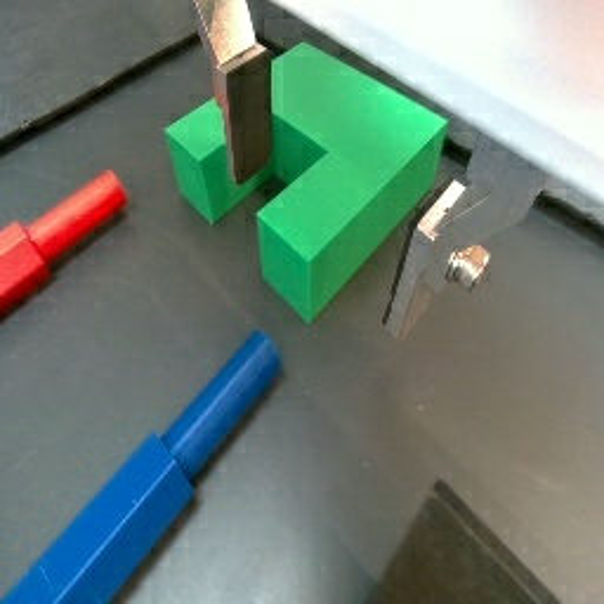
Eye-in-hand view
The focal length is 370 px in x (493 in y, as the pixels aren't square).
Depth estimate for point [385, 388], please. 0.145 metres
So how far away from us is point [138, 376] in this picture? 0.150 metres
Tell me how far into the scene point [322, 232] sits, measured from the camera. 0.145 metres
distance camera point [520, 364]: 0.149 metres
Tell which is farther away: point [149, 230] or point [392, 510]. point [149, 230]
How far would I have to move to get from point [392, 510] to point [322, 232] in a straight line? 0.080 metres
